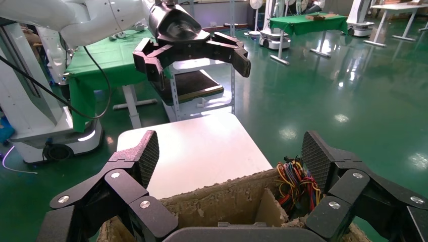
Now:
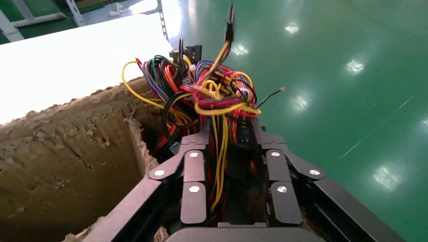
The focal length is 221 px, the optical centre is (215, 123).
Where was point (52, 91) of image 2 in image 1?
[176, 162]
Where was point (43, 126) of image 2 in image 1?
[233, 186]
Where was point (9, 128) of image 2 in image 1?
[222, 185]
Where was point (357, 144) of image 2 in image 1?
out of view
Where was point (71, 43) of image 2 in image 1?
[185, 130]
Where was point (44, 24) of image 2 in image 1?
[142, 106]
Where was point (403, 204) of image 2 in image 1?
out of view
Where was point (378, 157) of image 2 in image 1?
out of view
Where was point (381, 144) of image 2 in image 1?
out of view
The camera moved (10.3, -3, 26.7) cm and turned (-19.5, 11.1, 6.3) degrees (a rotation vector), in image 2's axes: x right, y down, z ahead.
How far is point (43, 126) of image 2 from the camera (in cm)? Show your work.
Same point in image 1: (233, 186)
Lens distortion: small
Without the rotation = (233, 186) rotated by (19.5, -11.1, -6.3) degrees = (192, 109)
Parallax in x = 192 - 43 = 149 px
Pixels from centre = 192 - 215 = -23 px
Depth = (focal length * move right - pixels from centre * move ahead) / parallax = (221 * 10.3 - (-23) * 26.7) / 149 = (2276.3 - (-614.1)) / 149 = 2890.4 / 149 = 19.4 cm
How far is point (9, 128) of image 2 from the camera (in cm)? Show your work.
Same point in image 1: (222, 185)
Lens distortion: small
Without the rotation = (222, 185) rotated by (19.5, -11.1, -6.3) degrees = (182, 110)
Parallax in x = 182 - 9 = 173 px
Pixels from centre = 182 - 215 = -33 px
Depth = (focal length * move right - pixels from centre * move ahead) / parallax = (221 * 10.3 - (-33) * 26.7) / 173 = (2276.3 - (-881.1)) / 173 = 3157.4 / 173 = 18.3 cm
